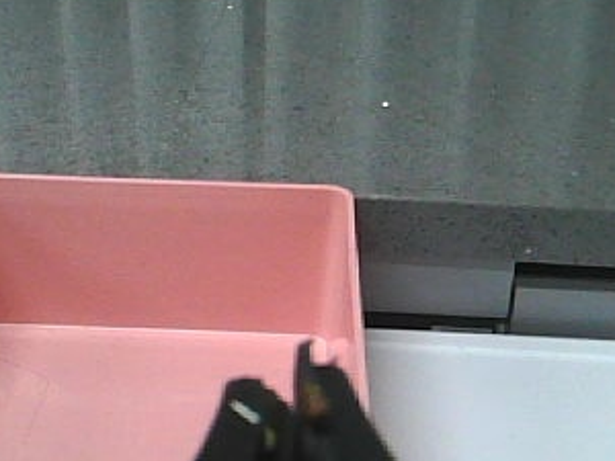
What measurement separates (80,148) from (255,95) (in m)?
0.16

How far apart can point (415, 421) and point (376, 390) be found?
0.110 feet

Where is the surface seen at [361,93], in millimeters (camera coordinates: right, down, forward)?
(42, -106, 777)

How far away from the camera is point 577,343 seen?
25.55 inches

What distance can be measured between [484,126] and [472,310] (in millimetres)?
144

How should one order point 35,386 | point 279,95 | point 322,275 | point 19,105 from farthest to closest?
point 279,95 > point 19,105 > point 322,275 > point 35,386

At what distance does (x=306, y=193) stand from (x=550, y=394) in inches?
7.20

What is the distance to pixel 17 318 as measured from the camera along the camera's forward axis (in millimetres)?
626

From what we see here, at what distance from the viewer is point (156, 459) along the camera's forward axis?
0.52 meters

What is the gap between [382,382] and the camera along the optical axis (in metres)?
0.60

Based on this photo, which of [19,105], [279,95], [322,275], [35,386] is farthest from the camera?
[279,95]

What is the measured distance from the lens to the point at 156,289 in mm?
617

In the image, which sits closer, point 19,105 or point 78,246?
point 78,246

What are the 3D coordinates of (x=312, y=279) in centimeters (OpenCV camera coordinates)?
(0.3, 3.0, 61.4)

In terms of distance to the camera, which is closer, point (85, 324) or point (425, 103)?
point (85, 324)

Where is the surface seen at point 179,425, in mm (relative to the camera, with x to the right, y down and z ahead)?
(-69, 105, 550)

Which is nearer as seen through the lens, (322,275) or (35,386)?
(35,386)

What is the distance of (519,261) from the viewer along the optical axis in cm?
62.6

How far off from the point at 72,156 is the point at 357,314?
260 mm

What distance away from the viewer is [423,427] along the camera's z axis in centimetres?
56.6

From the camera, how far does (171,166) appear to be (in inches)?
25.10

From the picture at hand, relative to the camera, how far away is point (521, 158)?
67.3 centimetres

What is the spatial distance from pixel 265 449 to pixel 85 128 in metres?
0.62
